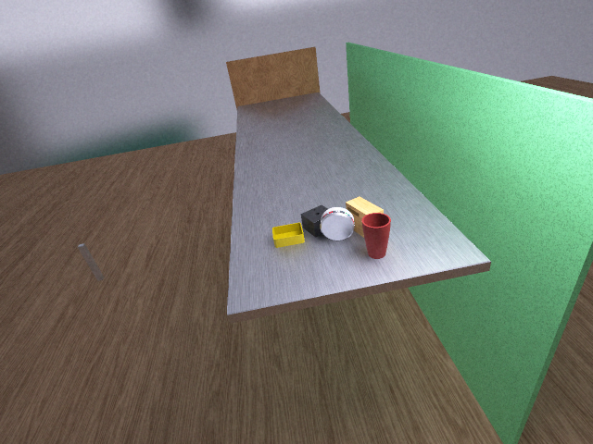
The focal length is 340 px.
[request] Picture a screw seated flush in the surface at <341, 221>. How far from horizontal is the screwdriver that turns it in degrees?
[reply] 0
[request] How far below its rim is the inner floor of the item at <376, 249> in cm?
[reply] 9
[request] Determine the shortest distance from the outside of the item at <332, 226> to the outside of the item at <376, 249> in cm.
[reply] 5
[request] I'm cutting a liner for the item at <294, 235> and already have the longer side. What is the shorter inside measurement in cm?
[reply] 6
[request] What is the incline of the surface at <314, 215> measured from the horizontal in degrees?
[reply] 1
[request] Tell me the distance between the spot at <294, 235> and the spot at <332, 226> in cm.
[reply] 12
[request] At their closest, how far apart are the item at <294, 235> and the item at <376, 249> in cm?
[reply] 16
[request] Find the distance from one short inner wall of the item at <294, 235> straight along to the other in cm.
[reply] 7
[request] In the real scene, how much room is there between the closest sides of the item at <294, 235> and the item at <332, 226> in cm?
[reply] 5
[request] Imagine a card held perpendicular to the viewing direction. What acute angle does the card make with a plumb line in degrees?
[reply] 32
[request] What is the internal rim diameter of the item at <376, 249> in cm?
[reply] 6
